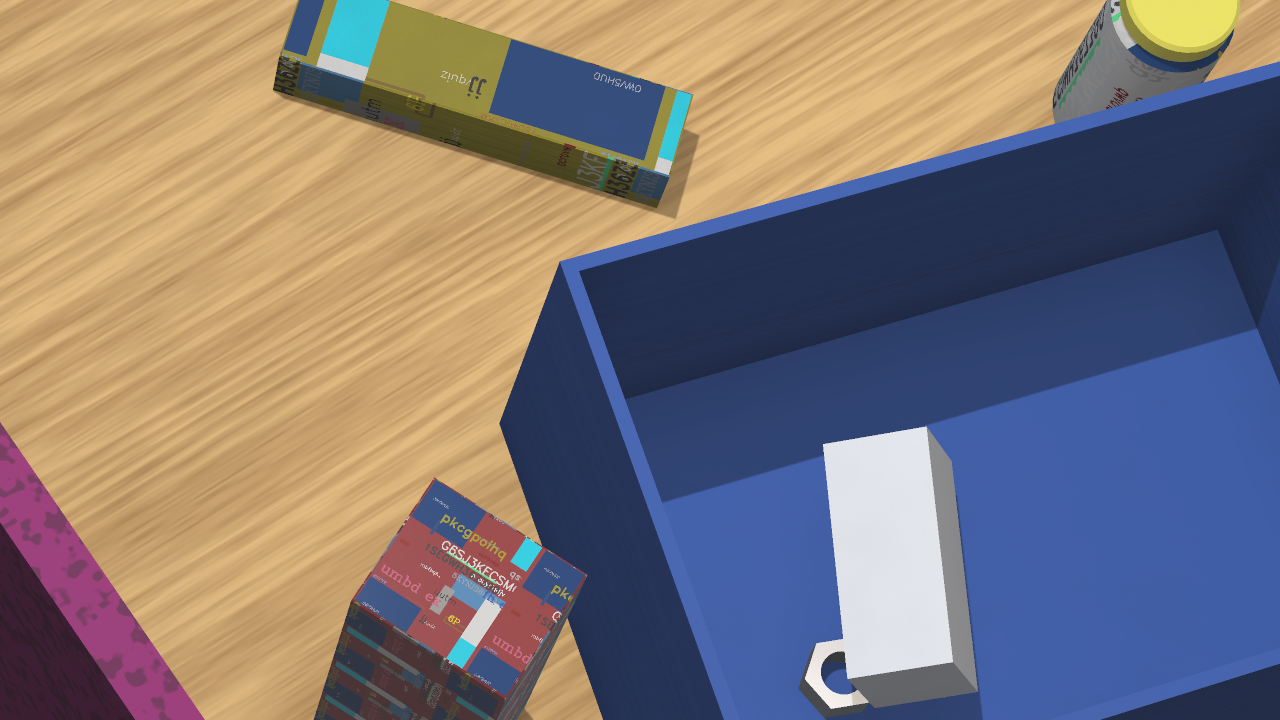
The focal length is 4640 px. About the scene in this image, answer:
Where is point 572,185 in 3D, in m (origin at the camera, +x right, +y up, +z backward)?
(-0.033, 0.084, -2.244)

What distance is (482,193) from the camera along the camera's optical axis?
223.6cm

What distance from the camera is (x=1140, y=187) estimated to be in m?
2.166

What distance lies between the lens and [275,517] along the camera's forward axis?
216.6 centimetres

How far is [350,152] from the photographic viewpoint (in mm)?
2233

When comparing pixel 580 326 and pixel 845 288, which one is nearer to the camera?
pixel 580 326

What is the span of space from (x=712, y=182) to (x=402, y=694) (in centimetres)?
36.8

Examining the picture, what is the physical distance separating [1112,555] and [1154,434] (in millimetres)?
66

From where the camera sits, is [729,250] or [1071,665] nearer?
[729,250]

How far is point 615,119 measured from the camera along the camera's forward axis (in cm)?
221.3

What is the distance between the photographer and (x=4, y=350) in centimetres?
217.4

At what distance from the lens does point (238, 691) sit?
2136 mm

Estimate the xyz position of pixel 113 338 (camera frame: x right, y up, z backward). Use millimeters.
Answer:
(-248, 10, -2184)

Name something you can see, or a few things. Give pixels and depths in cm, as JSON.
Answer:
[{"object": "nut", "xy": [819, 689], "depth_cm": 215.7}]

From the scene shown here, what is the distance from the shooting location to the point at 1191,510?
2.232m

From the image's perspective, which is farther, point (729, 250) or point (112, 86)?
point (112, 86)

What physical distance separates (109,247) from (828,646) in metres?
0.389

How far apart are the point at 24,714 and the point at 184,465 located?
39.7 centimetres
